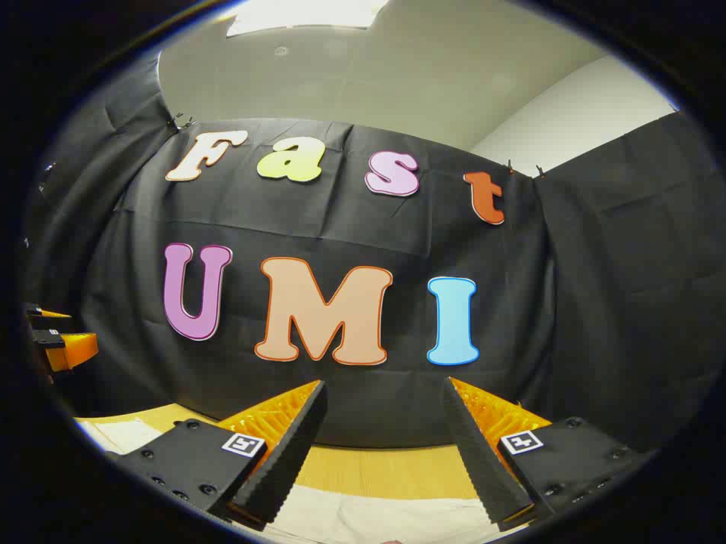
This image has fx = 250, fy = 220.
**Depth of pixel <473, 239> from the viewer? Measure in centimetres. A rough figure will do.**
I'd say 77 centimetres.

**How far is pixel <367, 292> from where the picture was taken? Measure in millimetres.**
Around 627 millimetres.

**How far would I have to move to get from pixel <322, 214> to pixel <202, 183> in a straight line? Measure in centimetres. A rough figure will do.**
approx 46 centimetres

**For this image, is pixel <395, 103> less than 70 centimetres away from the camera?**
No

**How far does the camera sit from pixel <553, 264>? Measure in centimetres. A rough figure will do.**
The camera is 84 centimetres from pixel <553, 264>.

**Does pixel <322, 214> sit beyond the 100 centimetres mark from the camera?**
No

